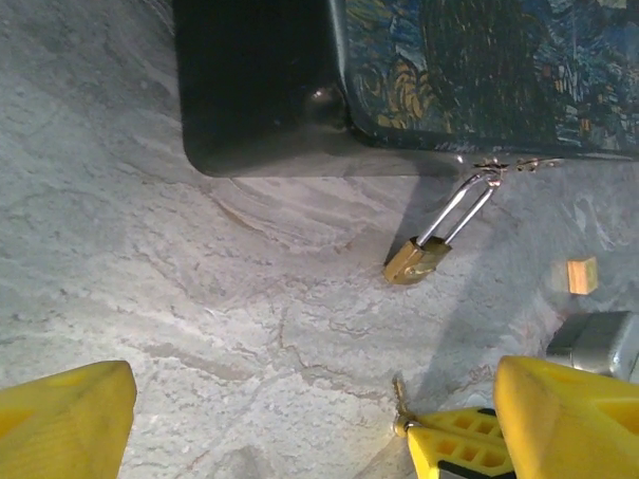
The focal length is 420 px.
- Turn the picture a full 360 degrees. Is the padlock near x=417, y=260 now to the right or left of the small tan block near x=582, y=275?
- Left
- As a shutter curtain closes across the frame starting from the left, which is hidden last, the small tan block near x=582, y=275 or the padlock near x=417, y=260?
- The small tan block
